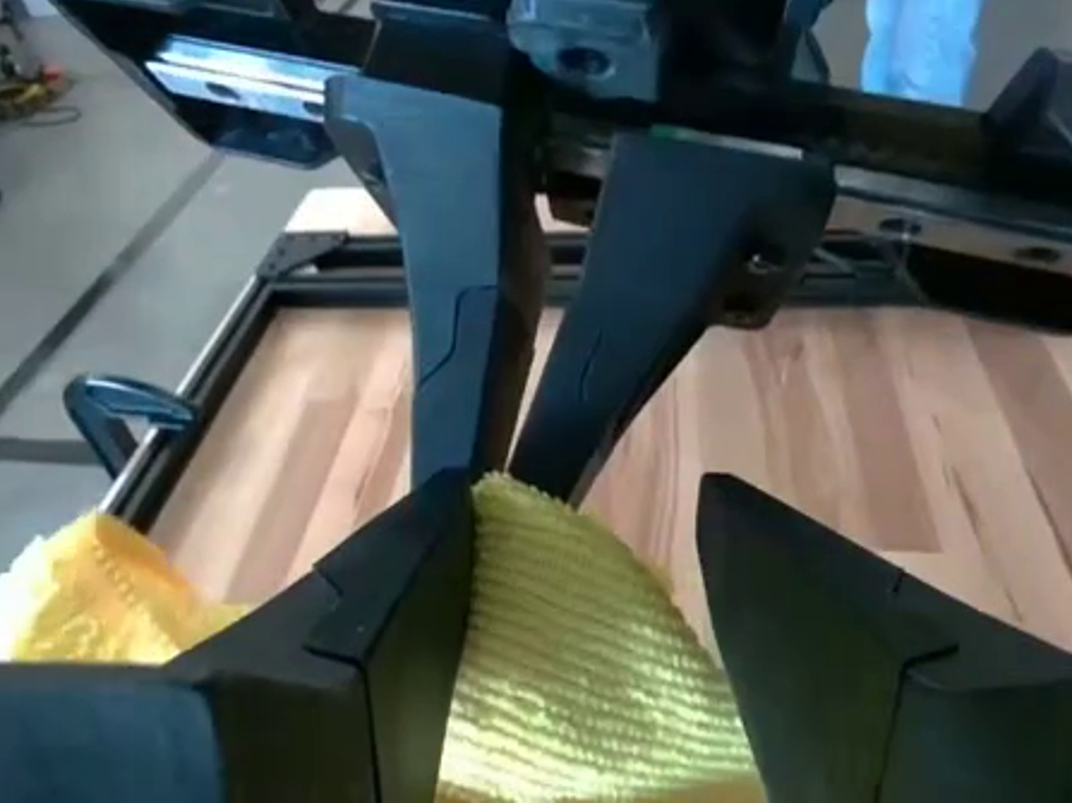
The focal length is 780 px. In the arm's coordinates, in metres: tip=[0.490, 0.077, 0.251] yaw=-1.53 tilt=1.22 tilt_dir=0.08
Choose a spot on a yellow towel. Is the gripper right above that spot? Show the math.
Yellow towel: at (595, 708)
Going straight down, the gripper lands at: (595, 513)
Gap right in the picture ≈ -0.003 m
Gap up in the picture ≈ -0.021 m
Picture right, in the arm's axes = (cos(yaw), sin(yaw)) = (cos(-1.53), sin(-1.53)) = (0.041, -0.999)
Picture up, in the arm's axes = (-sin(yaw), cos(yaw)) = (0.999, 0.041)
Move = gap right × picture right + gap up × picture up = -0.003 × (0.041, -0.999) + (-0.021) × (0.999, 0.041) = (-0.021, 0.002) m
New position = tip + move = (0.490, 0.077) + (-0.021, 0.002) = (0.469, 0.079) m
Length of the move = √((-0.021)² + 0.002²) = 0.021 m
Lined up (within 0.02 m)? 0.021 ≥ 0.02, so no
